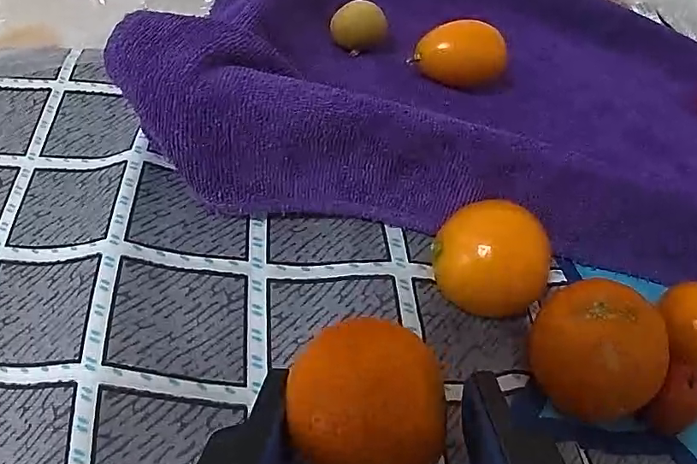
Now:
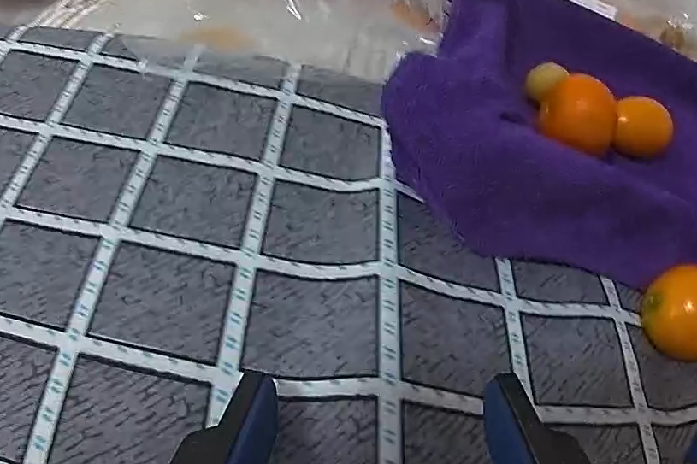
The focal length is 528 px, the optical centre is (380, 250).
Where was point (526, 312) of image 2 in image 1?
[277, 278]
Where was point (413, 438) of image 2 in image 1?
[108, 426]
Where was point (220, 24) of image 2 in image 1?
[23, 24]
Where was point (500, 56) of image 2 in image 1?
[282, 1]
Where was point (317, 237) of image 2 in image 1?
[60, 220]
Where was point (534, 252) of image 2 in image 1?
[292, 207]
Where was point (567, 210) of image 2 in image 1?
[314, 154]
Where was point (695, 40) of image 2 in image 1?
out of view
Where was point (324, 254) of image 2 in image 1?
[62, 236]
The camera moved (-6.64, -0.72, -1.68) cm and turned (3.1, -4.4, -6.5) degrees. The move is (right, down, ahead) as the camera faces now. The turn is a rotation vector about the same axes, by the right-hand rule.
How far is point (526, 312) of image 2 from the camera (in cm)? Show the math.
In image 1: (277, 278)
Lens distortion: small
Without the rotation = (277, 278) rotated by (-3.1, 4.4, 6.5) degrees = (314, 297)
Disparity in x = 314 - 526 = -212 px
Pixels from centre = 314 - 380 = -66 px
Depth = (focal length * move right - pixels from centre * move ahead) / disparity = (528 * (-6.64) - (-66) * (-1.68)) / (-212) = (-3505.92 - 110.88) / (-212) = -3616.8 / (-212) = 17.1 cm
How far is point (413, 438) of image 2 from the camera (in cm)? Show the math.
In image 1: (108, 426)
Lens distortion: too large to triangulate
Depth ~ 12.4 cm
